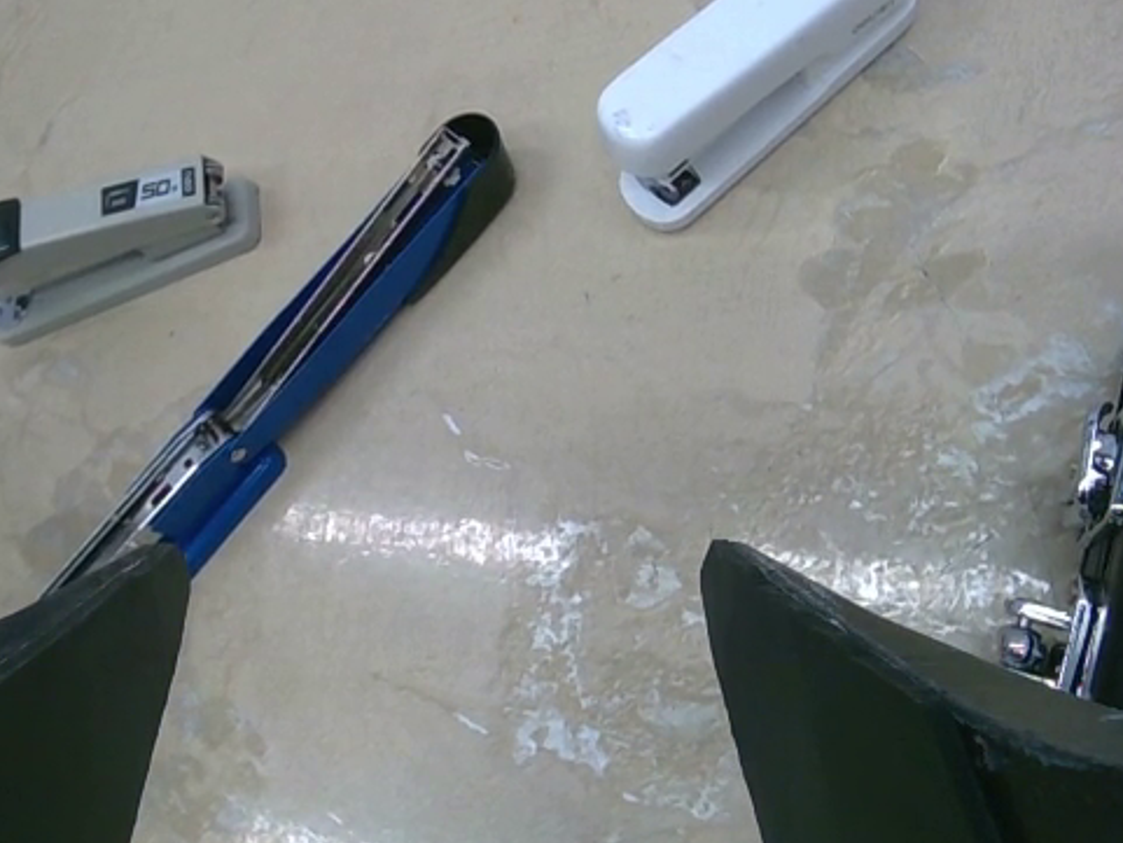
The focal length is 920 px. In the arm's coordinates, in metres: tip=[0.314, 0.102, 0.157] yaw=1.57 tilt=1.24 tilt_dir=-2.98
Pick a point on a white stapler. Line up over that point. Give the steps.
White stapler: at (727, 87)
Spot straight below the gripper: (657, 653)
Error right in the image: about 0.045 m
Error up in the image: about 0.147 m
Image right, in the arm's axes = (cos(yaw), sin(yaw)) = (cos(1.57), sin(1.57)) = (0.001, 1.000)
Image up, in the arm's axes = (-sin(yaw), cos(yaw)) = (-1.000, 0.001)
Move = error right * image right + error up * image up = 0.045 * (0.001, 1.000) + 0.147 * (-1.000, 0.001) = (-0.147, 0.045) m
Goal = tip + move = (0.314, 0.102) + (-0.147, 0.045) = (0.167, 0.147) m
Length of the move = sqrt((-0.147)^2 + 0.045^2) = 0.154 m
Lined up to begin with (within 0.02 m)? 0.154 >= 0.02, so no
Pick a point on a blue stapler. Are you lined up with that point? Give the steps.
Blue stapler: at (220, 463)
Spot straight below the gripper: (657, 653)
Error right in the image: about -0.143 m
Error up in the image: about 0.070 m
Image right, in the arm's axes = (cos(yaw), sin(yaw)) = (cos(1.57), sin(1.57)) = (0.001, 1.000)
Image up, in the arm's axes = (-sin(yaw), cos(yaw)) = (-1.000, 0.001)
Move = error right * image right + error up * image up = -0.143 * (0.001, 1.000) + 0.070 * (-1.000, 0.001) = (-0.070, -0.143) m
Goal = tip + move = (0.314, 0.102) + (-0.070, -0.143) = (0.244, -0.041) m
Length of the move = sqrt((-0.070)^2 + (-0.143)^2) = 0.159 m
Lined up (within 0.02 m)? 0.159 >= 0.02, so no
